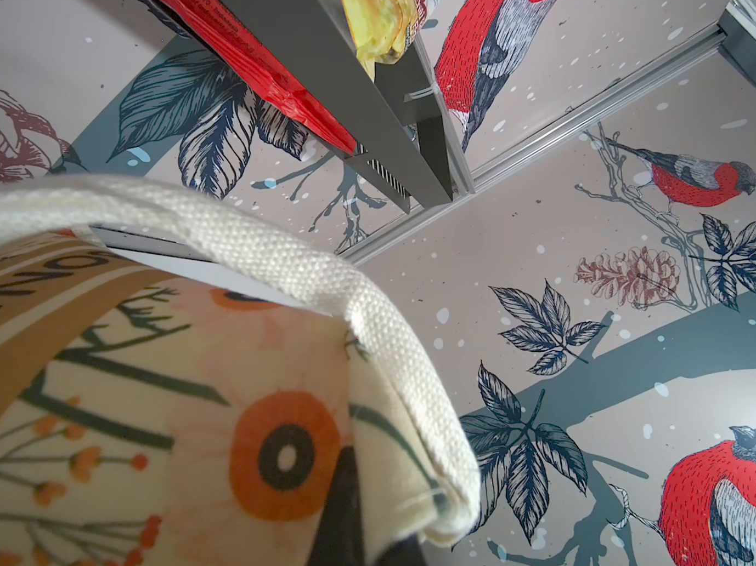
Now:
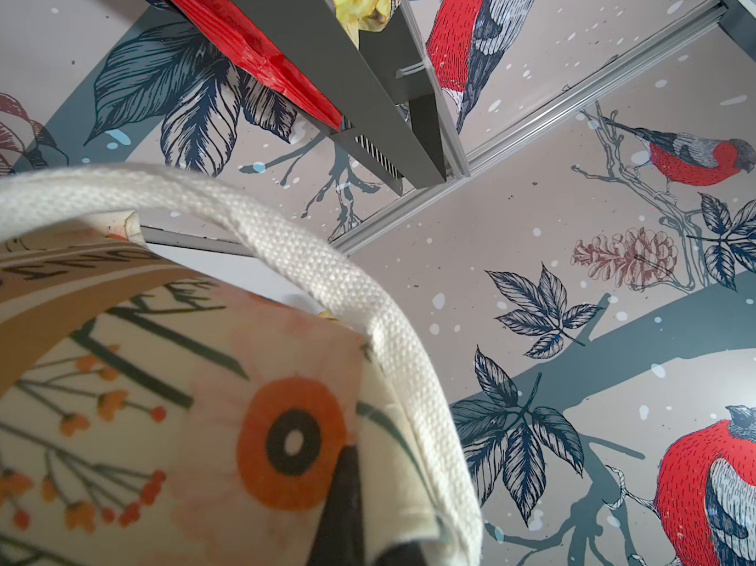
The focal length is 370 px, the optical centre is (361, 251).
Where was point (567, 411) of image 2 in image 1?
[570, 428]
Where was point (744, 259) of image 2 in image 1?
[746, 280]
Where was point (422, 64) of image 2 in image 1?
[430, 89]
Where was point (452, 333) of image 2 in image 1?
[456, 348]
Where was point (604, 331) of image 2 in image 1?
[607, 349]
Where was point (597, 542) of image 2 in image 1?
[601, 563]
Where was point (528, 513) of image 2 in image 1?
[531, 531]
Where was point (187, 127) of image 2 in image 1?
[204, 145]
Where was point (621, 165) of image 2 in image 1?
[623, 185]
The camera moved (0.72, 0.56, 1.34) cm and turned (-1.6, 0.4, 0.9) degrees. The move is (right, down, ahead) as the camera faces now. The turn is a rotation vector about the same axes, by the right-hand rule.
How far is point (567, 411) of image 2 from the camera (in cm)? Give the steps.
In image 1: (570, 428)
Lens distortion: small, but non-square pixels can throw off triangulation
Estimated depth ≈ 74.2 cm
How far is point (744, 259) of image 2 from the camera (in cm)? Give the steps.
In image 1: (746, 280)
Lens distortion: small
With the camera's turn undone = (746, 280) rotated by (1.6, -0.4, -0.9) degrees = (740, 263)
Parallax in x = 740 - 744 = -4 px, too small to triangulate
Estimated depth ≈ 64.9 cm
